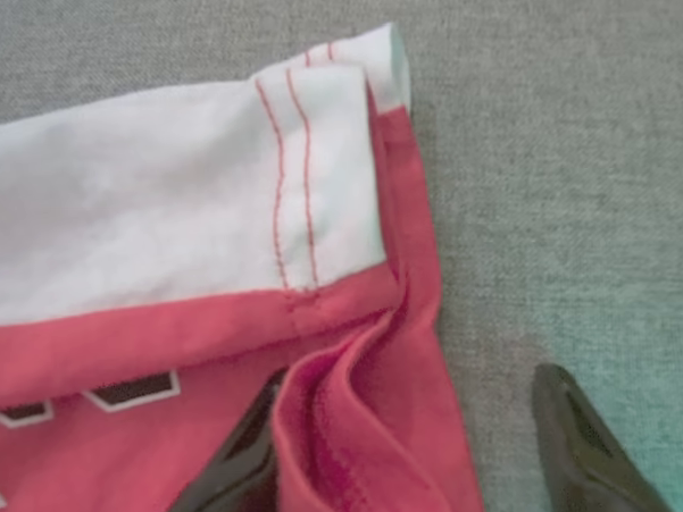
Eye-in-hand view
(1) Less than 7.3 cm from the camera: is that where point (668, 173) is?
Solution: no
(2) Please report the distance between the lens and point (96, 73). Give it in centimeters. Reply in plain English.
Solution: It's roughly 16.3 cm from the lens.
(3) Say which is nearer to the lens: point (608, 60) or point (361, 249). Reply in plain English.
Solution: Point (361, 249), by the look of it.
(4) Depth of point (489, 468) from the viewer? Give it in centimeters. Reply in plain English.
Solution: 10.0 cm from the camera.
(5) How far apart, point to point, are point (668, 173) and point (672, 355)? Give it in centimeters. Reply in plain English.
Solution: My estimate is 4.3 cm.
